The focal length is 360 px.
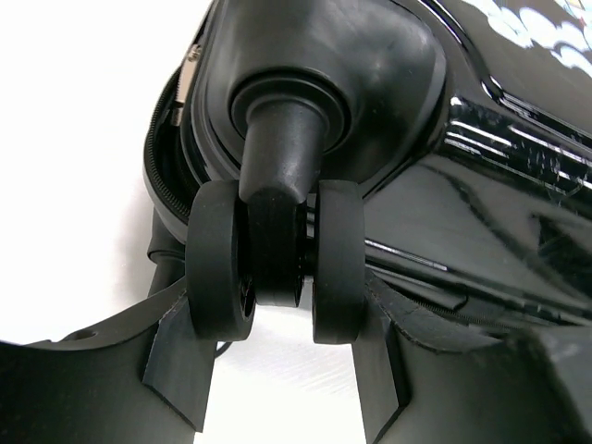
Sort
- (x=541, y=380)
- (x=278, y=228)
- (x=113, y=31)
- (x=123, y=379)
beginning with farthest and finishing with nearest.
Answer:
(x=113, y=31), (x=278, y=228), (x=123, y=379), (x=541, y=380)

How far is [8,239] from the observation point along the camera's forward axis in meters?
0.250

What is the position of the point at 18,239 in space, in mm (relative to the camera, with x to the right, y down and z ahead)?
(-197, 8, 252)

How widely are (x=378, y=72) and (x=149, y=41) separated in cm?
33.5

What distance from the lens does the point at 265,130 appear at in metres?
0.106

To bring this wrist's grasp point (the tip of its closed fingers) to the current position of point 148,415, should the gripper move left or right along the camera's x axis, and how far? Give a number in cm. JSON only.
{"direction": "left", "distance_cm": 2.6}

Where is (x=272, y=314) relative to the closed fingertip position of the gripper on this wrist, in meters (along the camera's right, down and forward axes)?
(-0.016, 0.057, 0.154)

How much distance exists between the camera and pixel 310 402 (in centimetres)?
28.8

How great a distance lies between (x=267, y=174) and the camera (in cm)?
10.0

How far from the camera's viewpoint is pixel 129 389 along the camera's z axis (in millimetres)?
66

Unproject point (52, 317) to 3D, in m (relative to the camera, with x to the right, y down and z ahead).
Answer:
(-0.167, 0.061, 0.242)

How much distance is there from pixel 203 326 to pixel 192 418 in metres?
0.026

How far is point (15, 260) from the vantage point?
246mm

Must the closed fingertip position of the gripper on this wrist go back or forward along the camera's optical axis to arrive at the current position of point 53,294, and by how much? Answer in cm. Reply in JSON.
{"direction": "forward", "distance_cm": 9.8}

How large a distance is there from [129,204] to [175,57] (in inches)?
6.82

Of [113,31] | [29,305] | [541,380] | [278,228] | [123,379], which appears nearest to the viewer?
[541,380]

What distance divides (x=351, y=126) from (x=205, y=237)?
0.197 feet

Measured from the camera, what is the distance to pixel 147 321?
8.3cm

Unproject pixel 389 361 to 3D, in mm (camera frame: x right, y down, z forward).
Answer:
(20, 29, 79)

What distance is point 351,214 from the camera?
106mm

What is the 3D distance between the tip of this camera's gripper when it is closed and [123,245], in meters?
0.183

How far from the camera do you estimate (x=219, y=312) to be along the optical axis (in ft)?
0.342

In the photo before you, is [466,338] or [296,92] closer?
[466,338]

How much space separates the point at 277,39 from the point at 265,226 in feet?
0.182

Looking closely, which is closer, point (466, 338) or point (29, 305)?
point (466, 338)

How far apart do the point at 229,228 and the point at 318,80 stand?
0.051m
